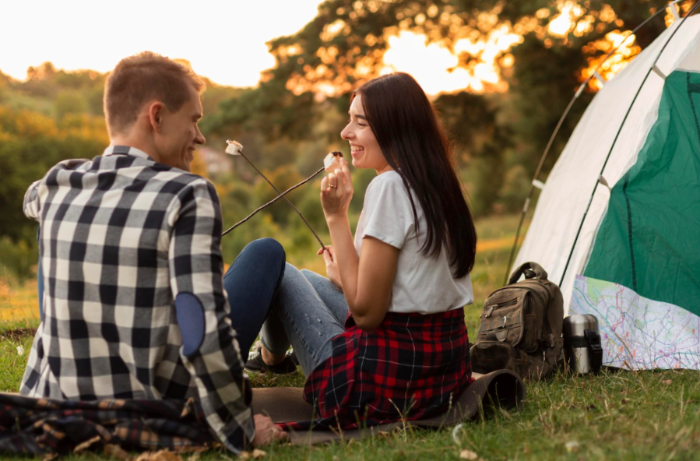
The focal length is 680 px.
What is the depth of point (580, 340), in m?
2.965
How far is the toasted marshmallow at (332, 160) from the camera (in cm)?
235.2
